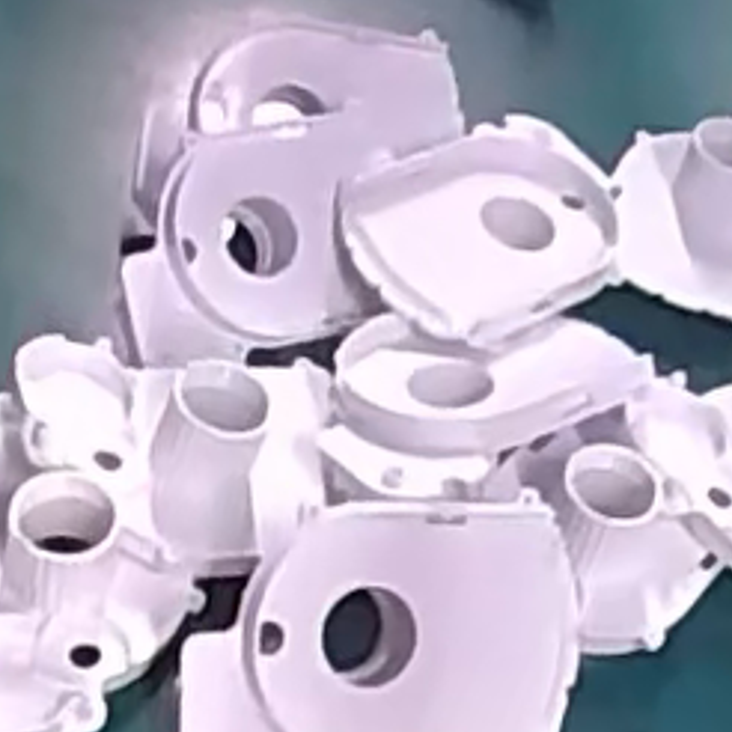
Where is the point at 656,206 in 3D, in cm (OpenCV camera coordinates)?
(9.6, -5.2, 56.0)

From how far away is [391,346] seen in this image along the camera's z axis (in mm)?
480

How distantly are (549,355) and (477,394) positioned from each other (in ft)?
0.08

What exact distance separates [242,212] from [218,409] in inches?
3.50

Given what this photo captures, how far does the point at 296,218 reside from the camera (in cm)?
50.3

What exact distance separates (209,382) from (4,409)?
0.06 meters

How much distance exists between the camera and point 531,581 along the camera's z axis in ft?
1.38

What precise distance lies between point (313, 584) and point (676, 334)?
0.17 m

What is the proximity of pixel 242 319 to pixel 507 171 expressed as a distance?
99 millimetres

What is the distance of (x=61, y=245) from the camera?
52.9cm

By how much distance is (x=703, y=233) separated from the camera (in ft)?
1.79

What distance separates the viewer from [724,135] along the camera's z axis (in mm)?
549

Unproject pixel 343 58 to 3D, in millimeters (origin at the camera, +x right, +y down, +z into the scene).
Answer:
(-7, -95, 530)

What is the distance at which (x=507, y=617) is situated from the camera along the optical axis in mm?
417

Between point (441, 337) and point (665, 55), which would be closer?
point (441, 337)

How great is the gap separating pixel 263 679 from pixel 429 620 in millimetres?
43

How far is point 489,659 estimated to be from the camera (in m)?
0.42

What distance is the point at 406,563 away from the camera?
1.351 ft

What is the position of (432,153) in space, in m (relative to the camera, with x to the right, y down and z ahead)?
(0.020, -0.064, 0.510)
